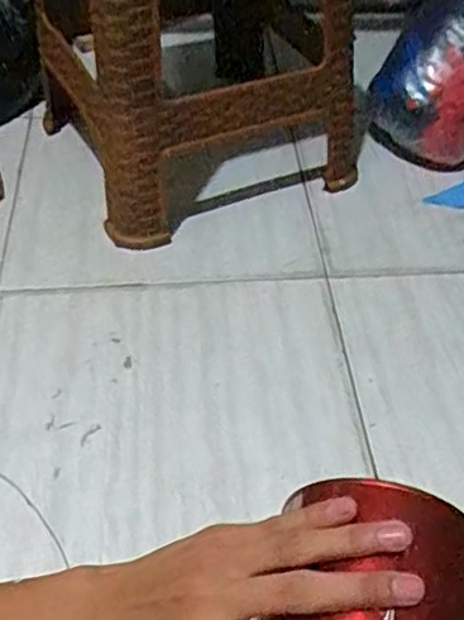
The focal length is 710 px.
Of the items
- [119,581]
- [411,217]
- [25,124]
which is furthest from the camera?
[25,124]

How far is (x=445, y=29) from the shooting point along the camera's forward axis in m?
1.033

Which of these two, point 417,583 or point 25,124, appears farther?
point 25,124

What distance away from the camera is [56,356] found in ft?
2.628

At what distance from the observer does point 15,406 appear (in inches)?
29.38

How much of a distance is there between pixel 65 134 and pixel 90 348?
0.415 m

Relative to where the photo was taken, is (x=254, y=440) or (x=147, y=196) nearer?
(x=254, y=440)

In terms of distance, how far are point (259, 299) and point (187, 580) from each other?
0.571 m

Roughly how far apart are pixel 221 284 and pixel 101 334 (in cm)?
16.2

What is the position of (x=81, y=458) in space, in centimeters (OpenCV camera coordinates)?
(-14.8, 14.6, 69.9)

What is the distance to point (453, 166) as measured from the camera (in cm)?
106.5

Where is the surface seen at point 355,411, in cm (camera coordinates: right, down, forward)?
(13.2, 10.8, 74.7)

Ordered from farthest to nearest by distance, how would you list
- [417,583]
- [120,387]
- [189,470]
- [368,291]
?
[368,291]
[120,387]
[189,470]
[417,583]

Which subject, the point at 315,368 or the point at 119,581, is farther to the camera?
the point at 315,368

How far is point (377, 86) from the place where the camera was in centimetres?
109.5

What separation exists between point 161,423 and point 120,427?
41mm

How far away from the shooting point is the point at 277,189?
3.422ft

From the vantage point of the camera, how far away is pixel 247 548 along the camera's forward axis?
1.072 ft

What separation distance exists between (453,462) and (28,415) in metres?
0.434

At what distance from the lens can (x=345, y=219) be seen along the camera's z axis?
997 mm

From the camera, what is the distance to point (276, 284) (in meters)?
0.897

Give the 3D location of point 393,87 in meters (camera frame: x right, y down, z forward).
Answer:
(0.235, -0.317, 1.064)

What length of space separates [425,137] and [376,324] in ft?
1.119
